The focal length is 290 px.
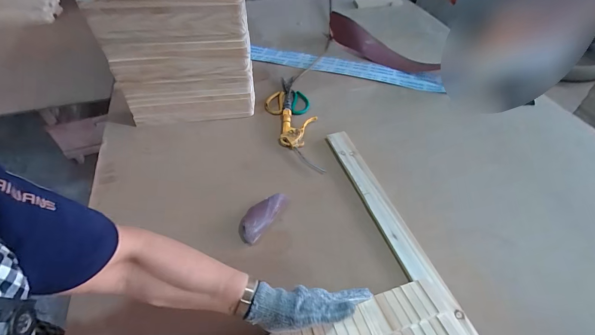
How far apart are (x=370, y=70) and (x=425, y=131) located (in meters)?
0.334

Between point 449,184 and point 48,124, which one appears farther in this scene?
point 48,124

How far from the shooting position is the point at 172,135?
29.84 inches

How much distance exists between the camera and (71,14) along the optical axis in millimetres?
1296

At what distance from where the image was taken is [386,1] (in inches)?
53.94

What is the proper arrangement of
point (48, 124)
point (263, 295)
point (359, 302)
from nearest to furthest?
point (263, 295)
point (359, 302)
point (48, 124)

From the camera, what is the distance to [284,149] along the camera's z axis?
0.727m

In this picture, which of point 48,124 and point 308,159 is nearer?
point 308,159

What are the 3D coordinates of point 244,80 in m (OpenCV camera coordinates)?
(-0.133, -0.218, 0.727)

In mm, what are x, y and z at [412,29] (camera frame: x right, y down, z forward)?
(525, -632, 1324)

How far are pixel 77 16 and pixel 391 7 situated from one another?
4.683ft

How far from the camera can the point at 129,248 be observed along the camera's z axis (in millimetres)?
340

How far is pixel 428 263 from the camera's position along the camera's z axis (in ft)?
1.710

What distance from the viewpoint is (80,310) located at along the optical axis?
0.451 m

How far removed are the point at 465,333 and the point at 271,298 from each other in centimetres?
28.9

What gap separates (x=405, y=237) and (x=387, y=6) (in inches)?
47.90

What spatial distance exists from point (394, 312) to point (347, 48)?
3.100ft

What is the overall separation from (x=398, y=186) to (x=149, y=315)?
1.836ft

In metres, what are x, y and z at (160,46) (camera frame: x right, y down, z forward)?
(-0.292, -0.259, 0.617)

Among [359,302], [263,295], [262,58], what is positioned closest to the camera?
[263,295]

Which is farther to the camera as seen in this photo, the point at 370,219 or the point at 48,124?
the point at 48,124

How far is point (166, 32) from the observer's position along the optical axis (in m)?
0.602

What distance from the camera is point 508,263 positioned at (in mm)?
529
